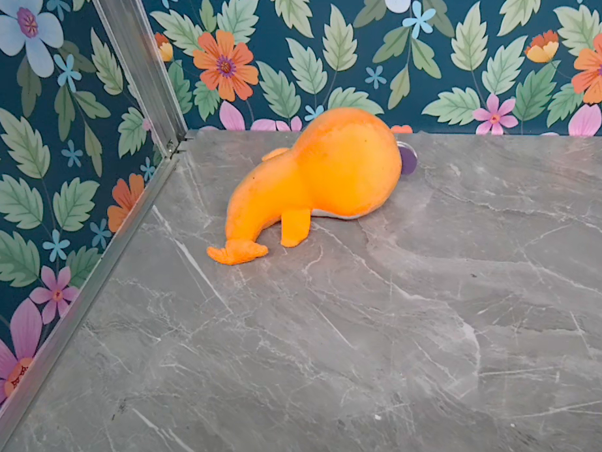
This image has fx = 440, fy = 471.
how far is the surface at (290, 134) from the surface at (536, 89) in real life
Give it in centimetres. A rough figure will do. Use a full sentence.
The surface at (536, 89) and the surface at (290, 134) are 34 cm apart.
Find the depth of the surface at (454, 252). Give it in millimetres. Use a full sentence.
The depth of the surface at (454, 252) is 440 mm.
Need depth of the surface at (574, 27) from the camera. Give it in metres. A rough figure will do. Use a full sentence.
The distance between the lens and the surface at (574, 27) is 0.50 m.
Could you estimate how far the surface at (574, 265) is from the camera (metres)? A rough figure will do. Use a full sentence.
The z-distance from the camera to the surface at (574, 265) is 0.40 m.
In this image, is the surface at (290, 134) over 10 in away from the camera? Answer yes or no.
Yes.
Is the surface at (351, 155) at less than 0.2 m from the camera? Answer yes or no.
No.
